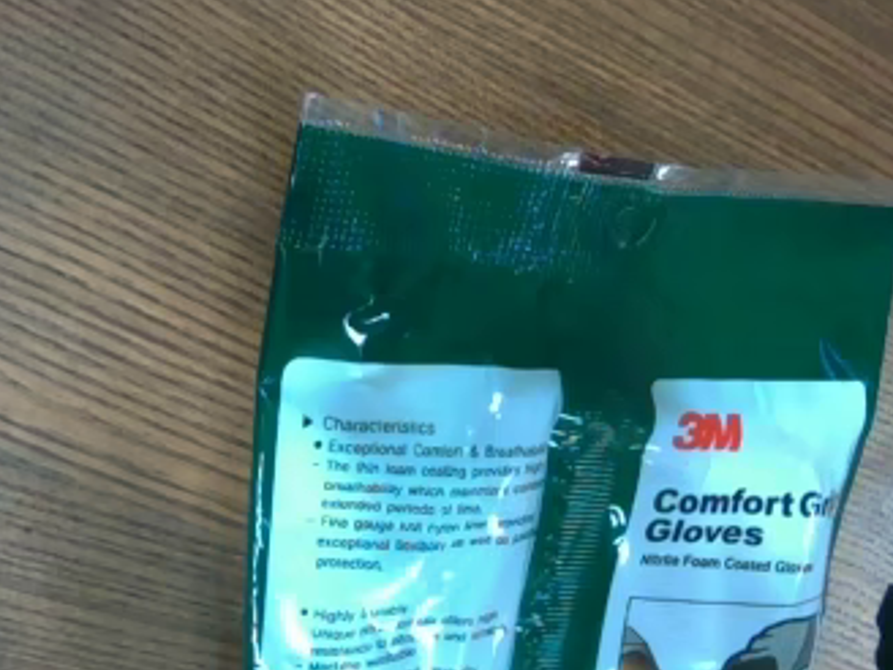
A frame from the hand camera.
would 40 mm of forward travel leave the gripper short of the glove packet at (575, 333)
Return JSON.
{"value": true}

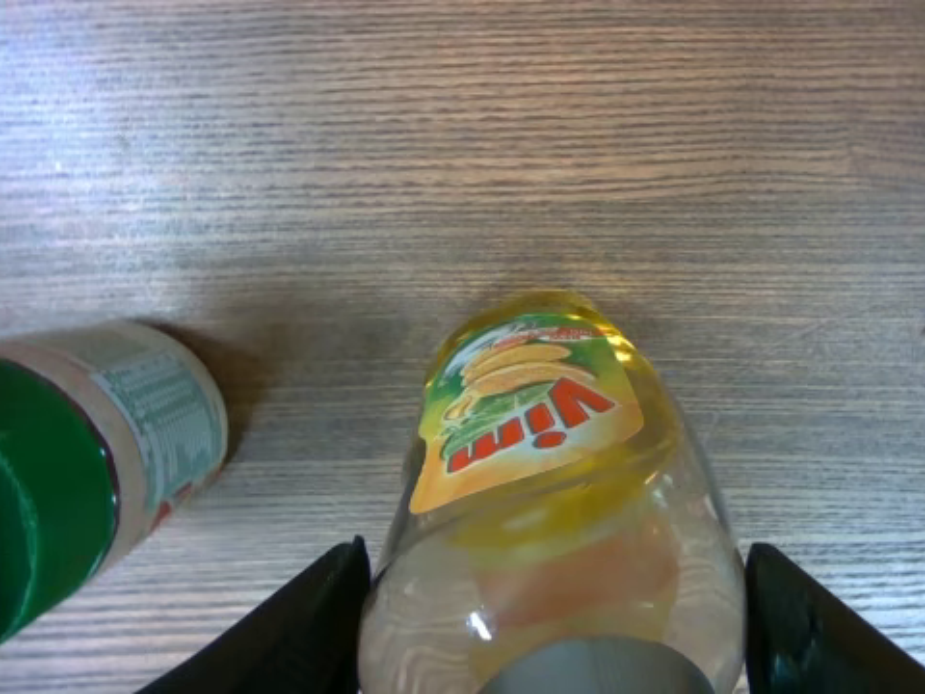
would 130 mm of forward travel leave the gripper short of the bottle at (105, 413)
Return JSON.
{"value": false}

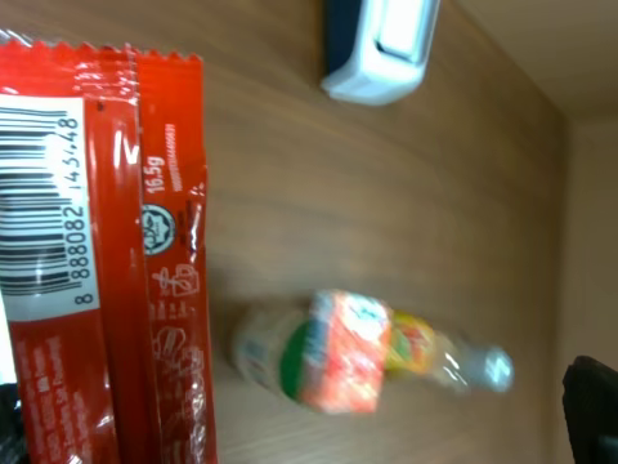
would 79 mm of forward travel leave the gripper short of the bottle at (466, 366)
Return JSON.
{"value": true}

